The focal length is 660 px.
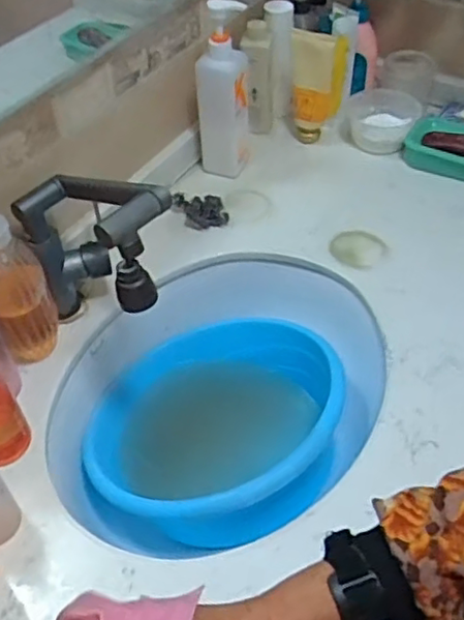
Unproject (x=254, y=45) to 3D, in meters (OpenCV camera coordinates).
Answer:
(0.035, -0.403, 0.997)

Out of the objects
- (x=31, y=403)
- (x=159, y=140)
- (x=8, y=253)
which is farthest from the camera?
(x=159, y=140)

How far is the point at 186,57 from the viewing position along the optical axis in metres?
0.909

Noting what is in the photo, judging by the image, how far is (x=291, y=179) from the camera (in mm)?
1008

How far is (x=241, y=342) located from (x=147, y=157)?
326mm

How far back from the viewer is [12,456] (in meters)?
0.686

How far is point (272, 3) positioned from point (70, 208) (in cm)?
47.1

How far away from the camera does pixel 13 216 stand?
721 millimetres

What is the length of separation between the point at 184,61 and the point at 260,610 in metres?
0.731

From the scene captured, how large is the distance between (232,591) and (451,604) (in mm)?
229

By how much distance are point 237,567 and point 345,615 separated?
202 mm

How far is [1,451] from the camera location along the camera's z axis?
2.247 feet

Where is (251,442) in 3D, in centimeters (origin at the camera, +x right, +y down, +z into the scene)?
(2.8, 18.8, 94.1)

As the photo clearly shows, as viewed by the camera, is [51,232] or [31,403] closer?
[51,232]

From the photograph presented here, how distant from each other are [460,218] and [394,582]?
671 mm

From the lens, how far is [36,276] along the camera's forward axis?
2.391ft

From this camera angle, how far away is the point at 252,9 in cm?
101.6

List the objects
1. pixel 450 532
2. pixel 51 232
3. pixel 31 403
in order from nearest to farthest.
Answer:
pixel 450 532 < pixel 51 232 < pixel 31 403

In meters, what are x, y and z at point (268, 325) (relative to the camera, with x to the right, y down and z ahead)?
(0.048, 0.020, 0.881)

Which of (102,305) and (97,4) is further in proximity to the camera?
(97,4)

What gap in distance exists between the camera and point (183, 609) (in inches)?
16.37

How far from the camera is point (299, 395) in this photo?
86.4 centimetres

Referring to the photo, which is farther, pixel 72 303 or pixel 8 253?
pixel 72 303
